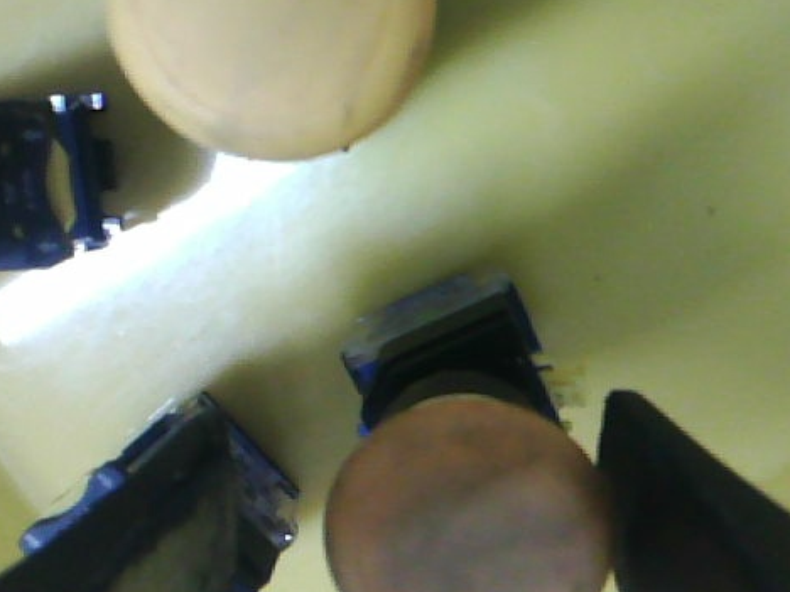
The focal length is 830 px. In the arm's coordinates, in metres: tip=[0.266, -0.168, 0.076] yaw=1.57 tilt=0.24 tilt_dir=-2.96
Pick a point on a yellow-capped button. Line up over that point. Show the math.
Yellow-capped button: at (465, 522)
Going straight down, the gripper lands at: (428, 468)
Offset right in the image ~ 0.005 m
Offset up in the image ~ -0.001 m
Image right, in the arm's axes = (cos(yaw), sin(yaw)) = (cos(1.57), sin(1.57)) = (0.001, 1.000)
Image up, in the arm's axes = (-sin(yaw), cos(yaw)) = (-1.000, 0.001)
Move = offset right * image right + offset up * image up = 0.005 * (0.001, 1.000) + (-0.001) * (-1.000, 0.001) = (0.001, 0.005) m
Goal = tip + move = (0.266, -0.168) + (0.001, 0.005) = (0.267, -0.163) m
Length of the move = sqrt(0.001**2 + 0.005**2) = 0.005 m
Lined up already (within 0.02 m)? 0.005 < 0.02, so yes
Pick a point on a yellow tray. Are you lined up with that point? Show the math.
Yellow tray: at (752, 108)
Going straight down, the gripper lands at: (428, 468)
Offset right in the image ~ 0.065 m
Offset up in the image ~ 0.050 m
Image right, in the arm's axes = (cos(yaw), sin(yaw)) = (cos(1.57), sin(1.57)) = (0.001, 1.000)
Image up, in the arm's axes = (-sin(yaw), cos(yaw)) = (-1.000, 0.001)
Move = offset right * image right + offset up * image up = 0.065 * (0.001, 1.000) + 0.050 * (-1.000, 0.001) = (-0.050, 0.065) m
Goal = tip + move = (0.266, -0.168) + (-0.050, 0.065) = (0.216, -0.103) m
Length of the move = sqrt((-0.050)**2 + 0.065**2) = 0.082 m
Lined up (within 0.02 m)? 0.082 >= 0.02, so no
